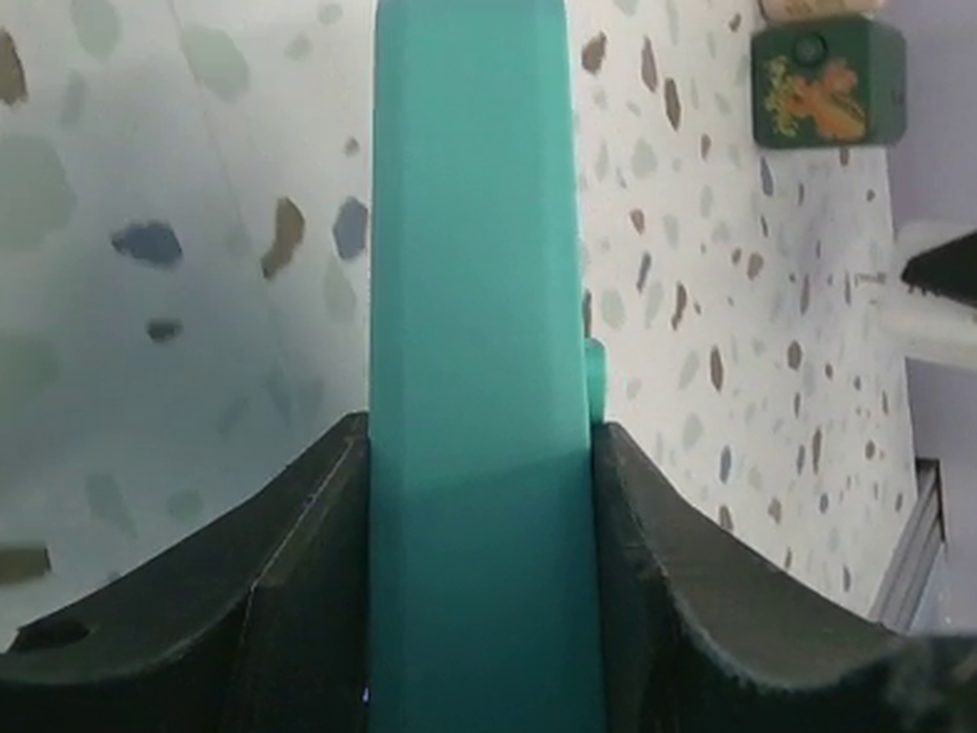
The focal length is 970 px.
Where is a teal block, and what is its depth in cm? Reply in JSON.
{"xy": [486, 679], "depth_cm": 11.7}
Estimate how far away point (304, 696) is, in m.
0.09
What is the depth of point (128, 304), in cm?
19.3
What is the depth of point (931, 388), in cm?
73.7
